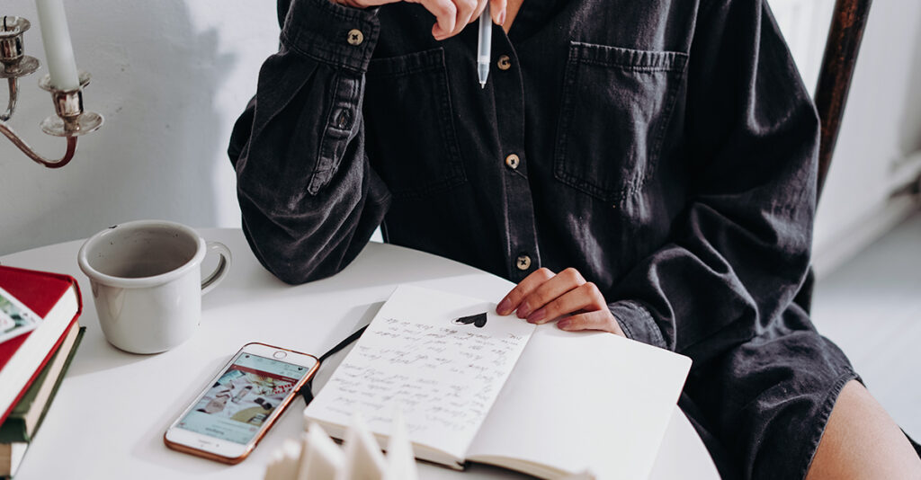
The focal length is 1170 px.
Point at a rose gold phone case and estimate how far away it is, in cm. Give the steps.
Position in the image: (263, 431)
Endpoints: (200, 456), (317, 362)
Size in pixels = √((317 − 200)² + (456 − 362)²) = 150 px
Real size ≈ 10.8 cm
Distance = focal length × real size / size in pixels = 1170 × 10.8 / 150 = 84.2 cm
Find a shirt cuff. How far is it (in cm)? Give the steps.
Position in the image: (638, 323)
Endpoints: (611, 303), (666, 348)
Size in pixels = √((666 − 611)² + (348 − 303)²) = 71 px
Real size ≈ 6.7 cm
Distance = focal length × real size / size in pixels = 1170 × 6.7 / 71 = 110.4 cm
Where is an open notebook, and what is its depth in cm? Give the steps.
Position in the image: (503, 388)
Endpoints: (340, 366), (668, 413)
Size in pixels = √((668 − 340)² + (413 − 366)²) = 331 px
Real size ≈ 25.0 cm
Distance = focal length × real size / size in pixels = 1170 × 25.0 / 331 = 88.4 cm
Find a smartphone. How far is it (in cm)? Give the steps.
Position in the image: (240, 404)
Endpoints: (183, 451), (307, 354)
Size in pixels = √((307 − 183)² + (451 − 354)²) = 157 px
Real size ≈ 11.8 cm
Distance = focal length × real size / size in pixels = 1170 × 11.8 / 157 = 87.9 cm
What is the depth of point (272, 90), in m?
1.02
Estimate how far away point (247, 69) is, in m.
1.26
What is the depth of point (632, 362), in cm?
92.0
